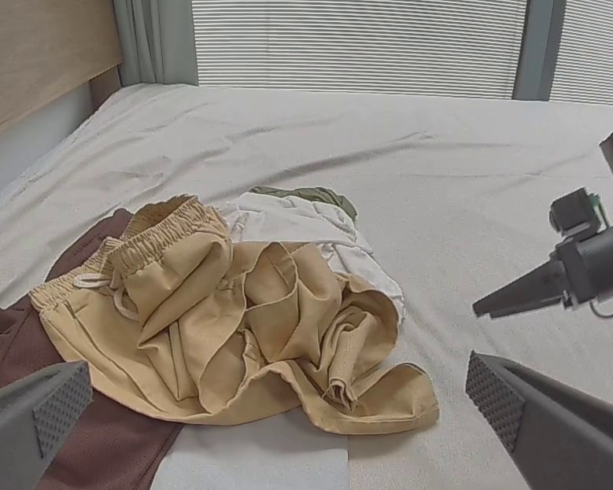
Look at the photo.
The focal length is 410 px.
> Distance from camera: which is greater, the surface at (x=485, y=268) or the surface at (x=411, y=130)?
the surface at (x=411, y=130)
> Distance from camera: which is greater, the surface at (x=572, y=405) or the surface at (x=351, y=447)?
the surface at (x=351, y=447)
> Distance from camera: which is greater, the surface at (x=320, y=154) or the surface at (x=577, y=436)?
the surface at (x=320, y=154)
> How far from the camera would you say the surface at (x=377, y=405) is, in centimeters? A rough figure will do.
around 39cm
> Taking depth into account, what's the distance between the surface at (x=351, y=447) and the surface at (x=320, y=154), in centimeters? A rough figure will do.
around 62cm
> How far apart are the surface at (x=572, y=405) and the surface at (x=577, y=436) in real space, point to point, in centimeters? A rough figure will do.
around 1cm
